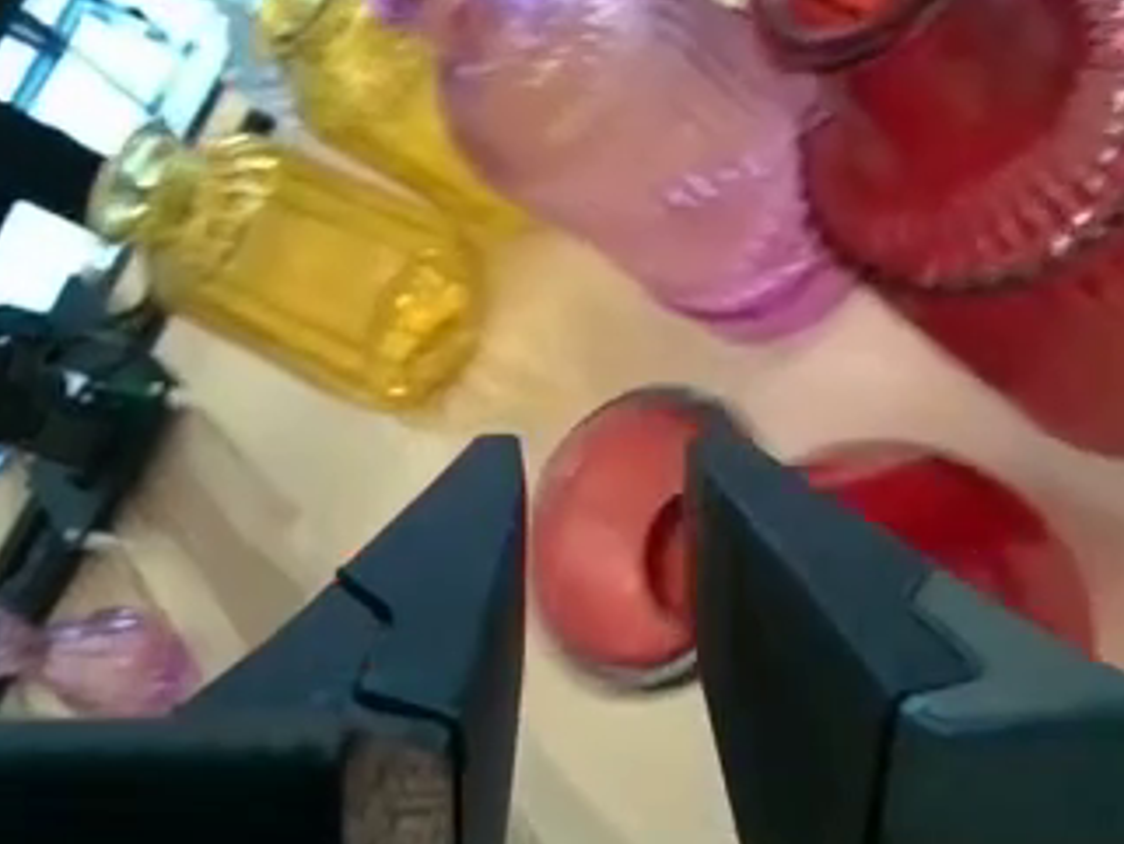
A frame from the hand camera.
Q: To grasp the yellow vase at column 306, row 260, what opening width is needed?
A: 5.5 cm
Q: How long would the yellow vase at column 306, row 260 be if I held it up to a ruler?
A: 11.7 cm
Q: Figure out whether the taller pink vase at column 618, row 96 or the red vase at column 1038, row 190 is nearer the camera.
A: The red vase
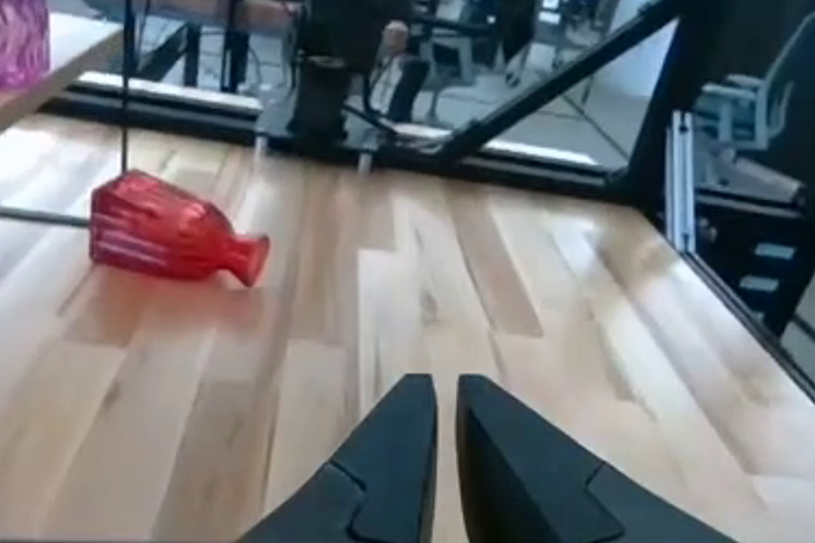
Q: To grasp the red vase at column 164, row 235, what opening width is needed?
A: 5.6 cm
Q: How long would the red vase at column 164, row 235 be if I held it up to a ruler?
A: 11.6 cm
